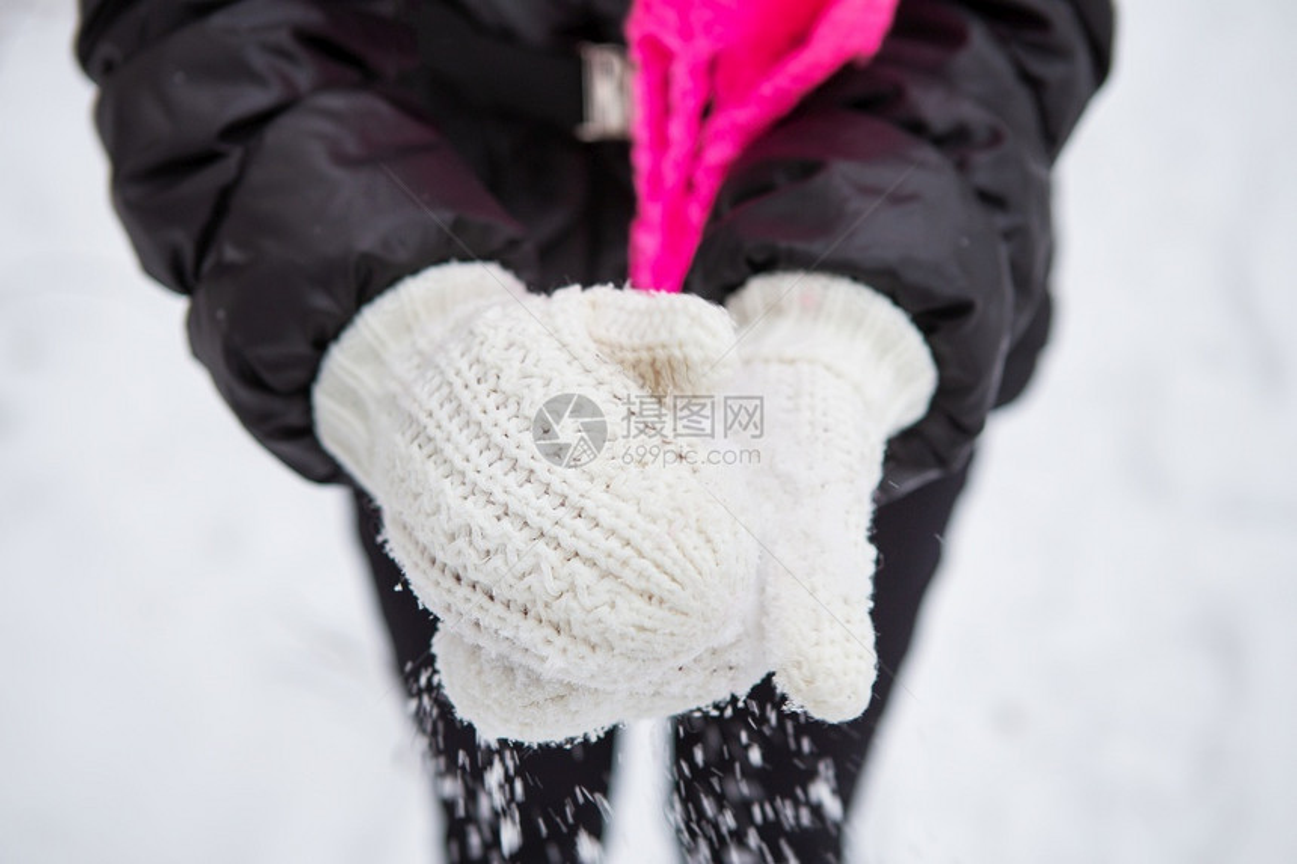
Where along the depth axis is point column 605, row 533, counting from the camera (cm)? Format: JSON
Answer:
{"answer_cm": 46.6}
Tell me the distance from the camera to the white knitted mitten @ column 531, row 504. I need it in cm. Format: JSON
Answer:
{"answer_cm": 47.1}
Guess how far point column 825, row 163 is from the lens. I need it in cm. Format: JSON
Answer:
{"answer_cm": 57.4}
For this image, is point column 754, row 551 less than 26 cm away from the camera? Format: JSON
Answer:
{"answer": false}
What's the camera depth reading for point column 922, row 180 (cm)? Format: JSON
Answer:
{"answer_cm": 57.6}
